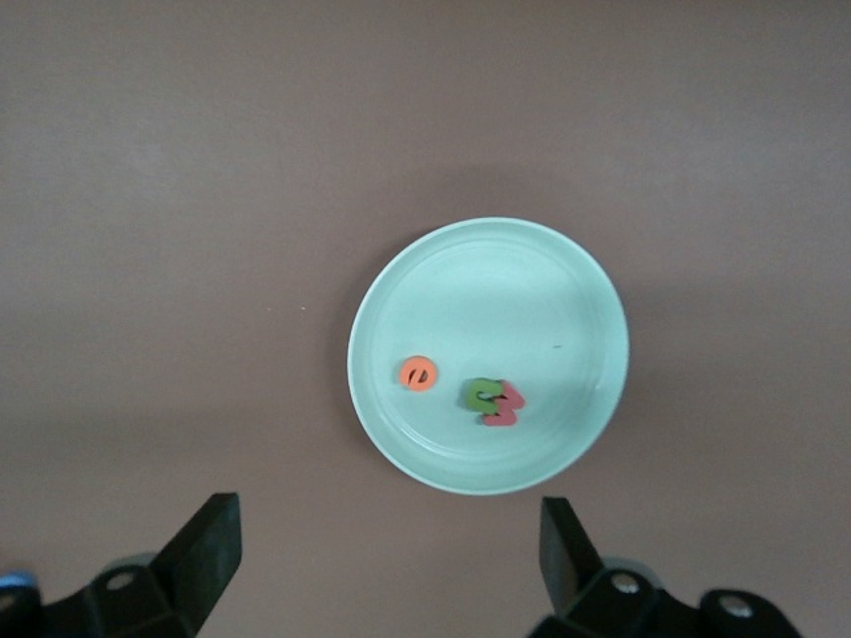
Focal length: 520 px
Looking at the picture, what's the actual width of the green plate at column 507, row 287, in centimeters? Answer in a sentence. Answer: Side to side, the width of the green plate at column 507, row 287 is about 19.8 centimeters.
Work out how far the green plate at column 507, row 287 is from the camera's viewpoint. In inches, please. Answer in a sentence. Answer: In this image, the depth of the green plate at column 507, row 287 is roughly 14.5 inches.
